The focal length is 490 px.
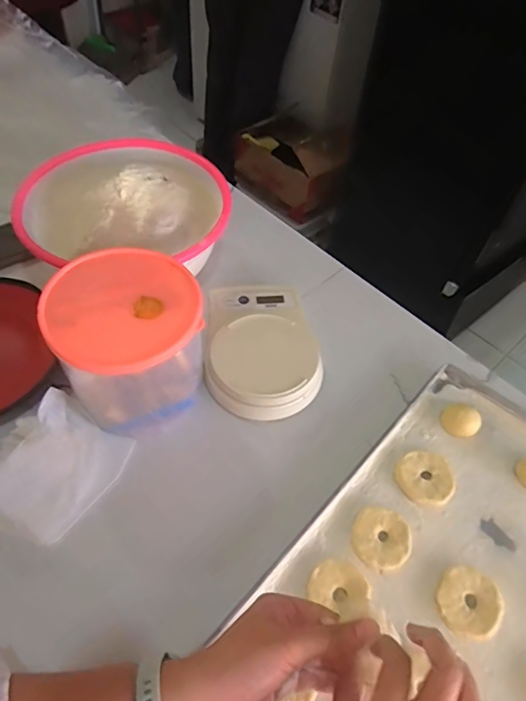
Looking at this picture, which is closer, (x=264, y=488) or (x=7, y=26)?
(x=264, y=488)

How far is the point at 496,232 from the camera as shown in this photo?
1.273 metres

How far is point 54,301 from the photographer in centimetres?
46.9

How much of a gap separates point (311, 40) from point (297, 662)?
1711 millimetres

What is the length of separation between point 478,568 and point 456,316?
1120 mm

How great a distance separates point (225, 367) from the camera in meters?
0.553

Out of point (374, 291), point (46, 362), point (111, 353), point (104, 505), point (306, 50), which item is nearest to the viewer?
point (111, 353)

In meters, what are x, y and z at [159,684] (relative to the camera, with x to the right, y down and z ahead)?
(-0.065, 0.209, 0.309)

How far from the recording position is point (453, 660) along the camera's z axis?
30.7 cm

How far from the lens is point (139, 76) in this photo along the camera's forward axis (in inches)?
92.75

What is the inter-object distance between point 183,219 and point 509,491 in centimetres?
49.2

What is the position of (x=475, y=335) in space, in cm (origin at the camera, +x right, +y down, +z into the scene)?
(72.9, -5.3, 169.5)

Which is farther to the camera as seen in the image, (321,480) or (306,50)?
(306,50)

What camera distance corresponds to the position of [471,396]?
0.599m

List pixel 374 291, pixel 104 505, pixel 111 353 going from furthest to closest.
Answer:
pixel 374 291, pixel 104 505, pixel 111 353

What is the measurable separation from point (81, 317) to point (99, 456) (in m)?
0.149

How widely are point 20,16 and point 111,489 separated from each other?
0.794 meters

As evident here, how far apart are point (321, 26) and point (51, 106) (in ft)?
3.424

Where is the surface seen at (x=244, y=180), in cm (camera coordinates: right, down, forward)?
(-6.4, -58.5, 170.4)

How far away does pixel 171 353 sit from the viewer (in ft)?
1.481

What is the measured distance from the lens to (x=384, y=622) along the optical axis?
0.362 m

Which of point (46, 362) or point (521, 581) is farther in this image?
point (46, 362)

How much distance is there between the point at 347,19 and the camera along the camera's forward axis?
1.483 metres
